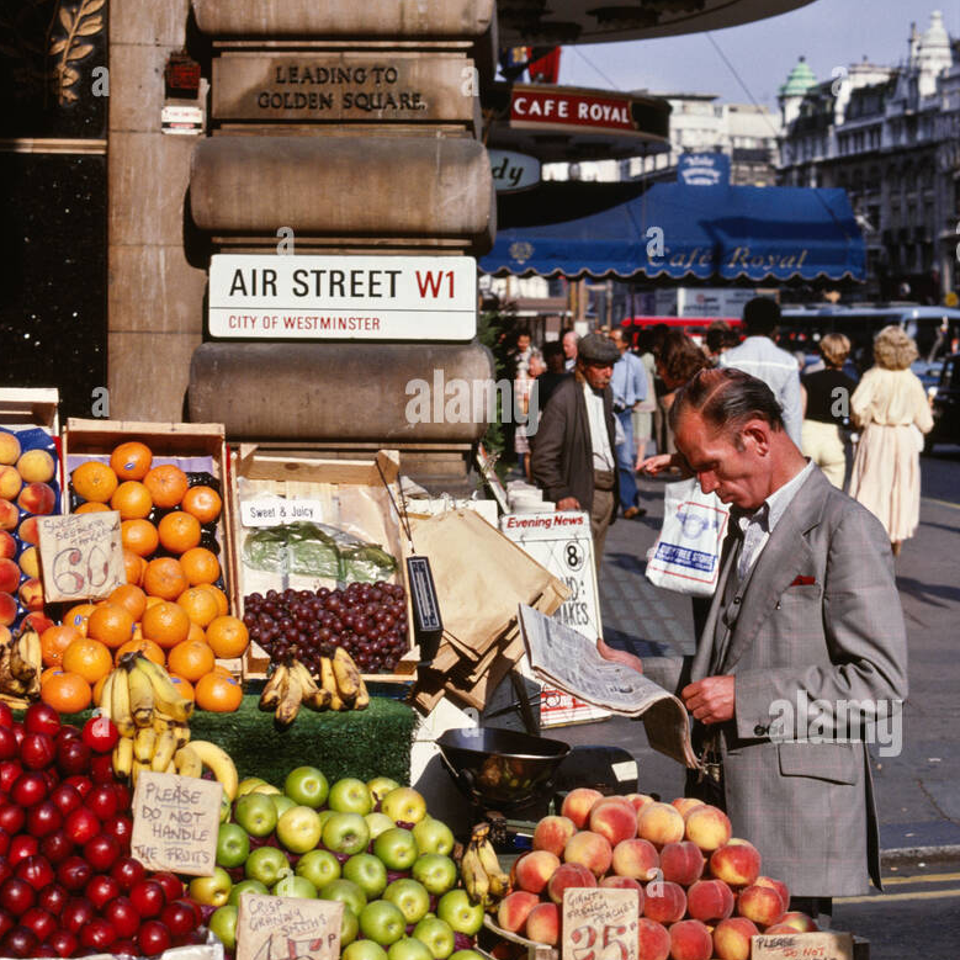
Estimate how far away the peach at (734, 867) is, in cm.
406.6
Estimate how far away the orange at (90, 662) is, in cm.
517.6
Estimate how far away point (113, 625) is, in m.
5.37
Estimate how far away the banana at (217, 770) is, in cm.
484.8
